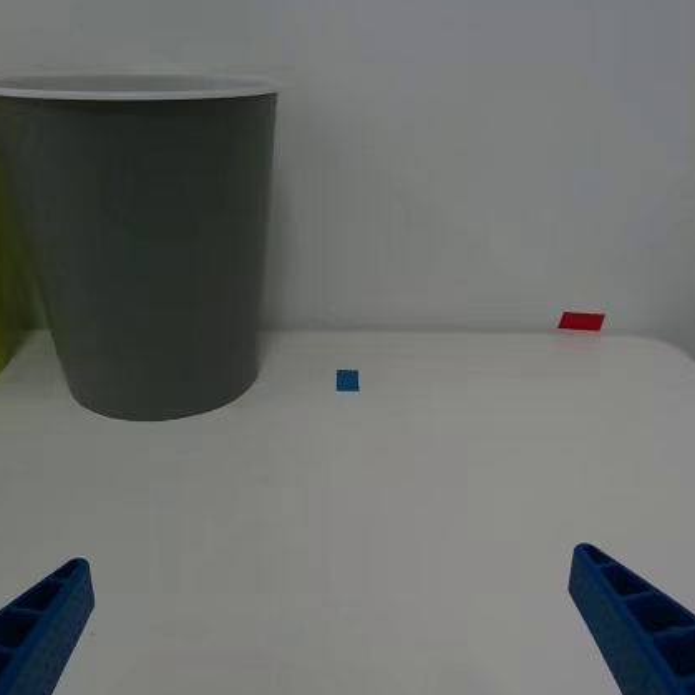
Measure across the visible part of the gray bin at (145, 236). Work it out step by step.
True size ≈ 27.8 cm
Opposite edges: (119, 417), (123, 77)
Size in pixels = sqrt((123 - 119)^2 + (417 - 77)^2) = 340 px
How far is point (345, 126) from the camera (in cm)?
56.4
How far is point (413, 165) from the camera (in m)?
0.582
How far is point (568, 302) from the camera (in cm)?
65.4
